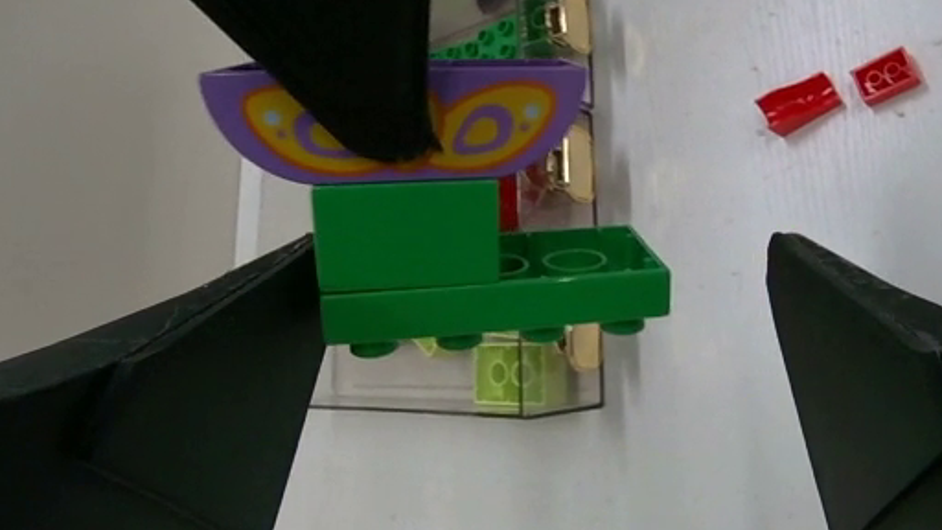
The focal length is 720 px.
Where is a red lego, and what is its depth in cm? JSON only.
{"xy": [887, 78], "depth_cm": 30.9}
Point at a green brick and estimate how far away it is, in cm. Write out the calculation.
Location: (425, 234)
Edges: (314, 240), (498, 231)
Span in the image = sqrt((498 - 314)^2 + (240 - 231)^2) = 184 px
True span ≈ 3.1 cm
Distance = focal length * true span / span in the image = 720 * 3.1 / 184 = 12.1 cm
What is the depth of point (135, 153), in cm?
54.2
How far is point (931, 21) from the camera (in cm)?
31.0
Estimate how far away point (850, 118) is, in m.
0.323
